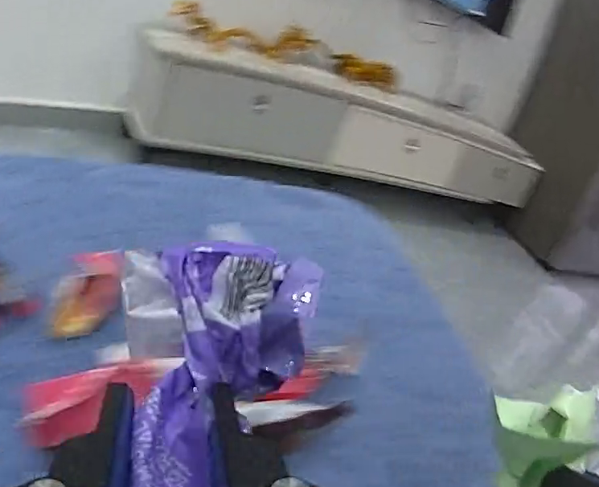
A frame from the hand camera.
i need the depth for the surface at 165,160
Measure in meters.
Answer: 1.5
For my depth test, please say which of the surface at 416,282 and the surface at 483,100 is the farther object.
Answer: surface at 483,100
Which would the camera see as farther away: the surface at 388,2 or the surface at 339,307?
Answer: surface at 388,2
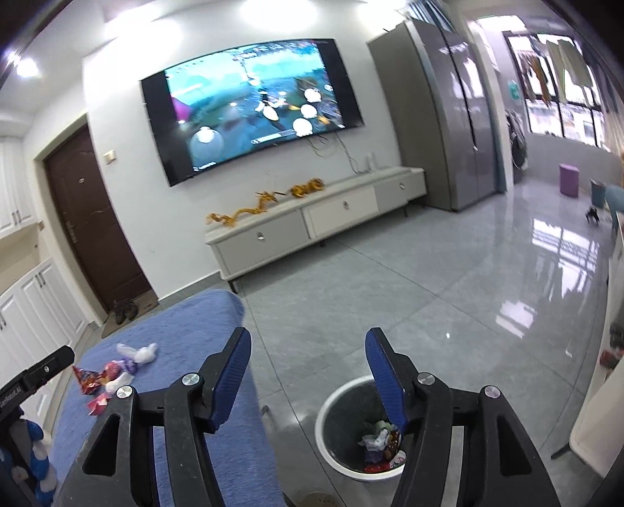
i need the depth for the surface at 170,156
Measure in meters.
Answer: 1.3
For my depth test, please say which of the surface at 343,334 and the surface at 234,82 is the farther object.
Answer: surface at 234,82
Which would the camera see as farther away: the surface at 500,170 or the surface at 228,238?
Answer: surface at 500,170
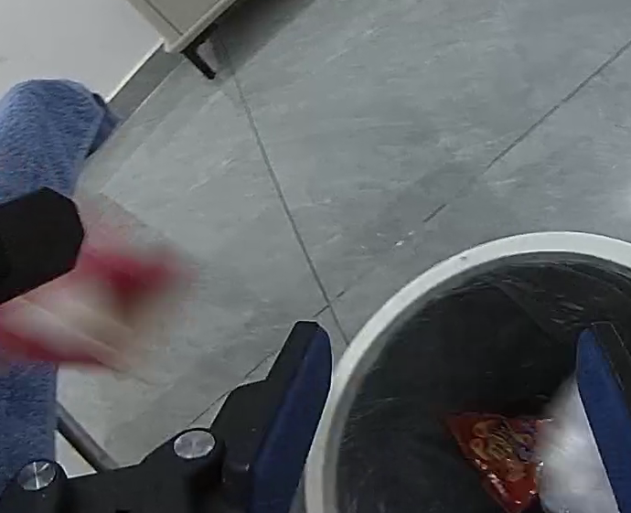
i need the depth for the surface at 549,124
Measure in meters.
Answer: 0.6
For my depth test, please say which of the surface at 457,331 and the surface at 303,217 is the farther object.
Answer: surface at 303,217
Which would the camera see as farther away: the surface at 605,165 or the surface at 214,84?
Answer: surface at 214,84
